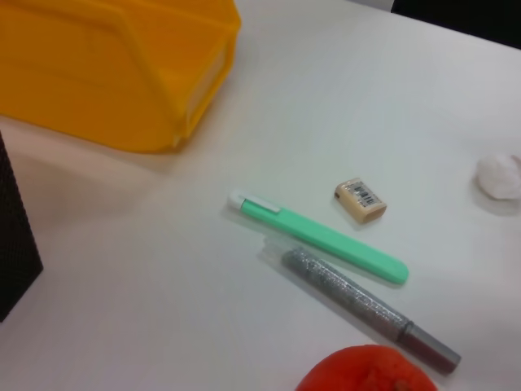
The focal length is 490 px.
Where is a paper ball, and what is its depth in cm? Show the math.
Pixel: (500, 175)
Opposite edges: (497, 154), (497, 199)
Apparent span = 199 - 154 = 45 px
Physical span ≈ 3.4 cm
Distance from the camera = focal length · physical span / apparent span = 490 · 3.4 / 45 = 37.0 cm
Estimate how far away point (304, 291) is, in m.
0.306
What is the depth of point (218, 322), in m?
0.284
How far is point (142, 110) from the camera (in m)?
0.330
